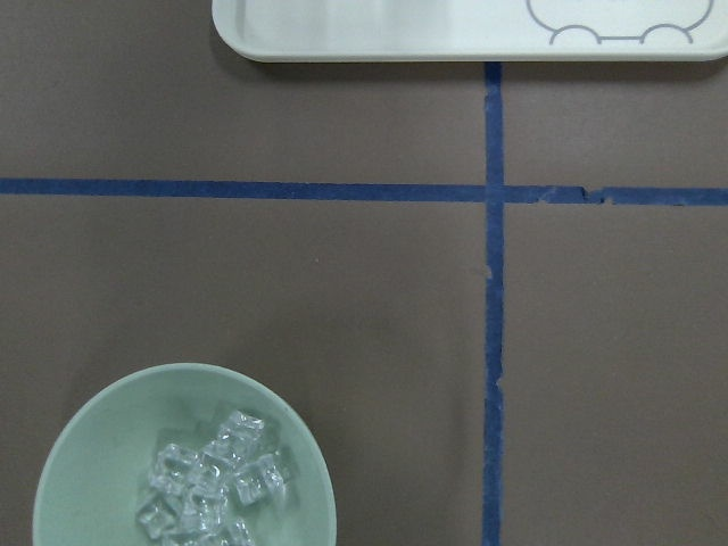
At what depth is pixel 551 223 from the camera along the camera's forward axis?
0.29 meters

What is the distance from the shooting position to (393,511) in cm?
27.6

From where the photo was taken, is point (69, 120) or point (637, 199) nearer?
point (637, 199)

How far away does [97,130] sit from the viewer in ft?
1.04

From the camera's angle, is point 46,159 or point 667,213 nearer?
point 667,213

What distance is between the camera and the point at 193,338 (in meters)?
0.30

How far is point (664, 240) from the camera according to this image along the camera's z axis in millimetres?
283

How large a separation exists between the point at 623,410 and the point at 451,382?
0.09m

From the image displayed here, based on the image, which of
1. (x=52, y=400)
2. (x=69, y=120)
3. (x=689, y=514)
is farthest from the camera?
(x=69, y=120)

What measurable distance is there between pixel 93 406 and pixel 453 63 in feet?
0.85

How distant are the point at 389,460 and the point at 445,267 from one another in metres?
0.11

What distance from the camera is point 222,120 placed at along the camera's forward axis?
312mm

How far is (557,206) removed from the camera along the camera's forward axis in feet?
0.95

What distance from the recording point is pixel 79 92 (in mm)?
321

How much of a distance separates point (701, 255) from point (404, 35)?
0.671ft

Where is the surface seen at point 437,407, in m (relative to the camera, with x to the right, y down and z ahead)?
(0.038, 0.073, 0.281)

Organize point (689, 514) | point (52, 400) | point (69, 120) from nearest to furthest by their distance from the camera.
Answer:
point (689, 514) < point (52, 400) < point (69, 120)

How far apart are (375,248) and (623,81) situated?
0.17 meters

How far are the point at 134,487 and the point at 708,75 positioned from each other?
382 mm

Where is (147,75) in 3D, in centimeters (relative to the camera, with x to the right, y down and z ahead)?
(-13.2, -11.9, 31.9)

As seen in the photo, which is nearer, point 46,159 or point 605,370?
point 605,370

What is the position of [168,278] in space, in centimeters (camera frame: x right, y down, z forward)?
(-11.3, 0.4, 30.2)

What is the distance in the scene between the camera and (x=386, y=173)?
300mm
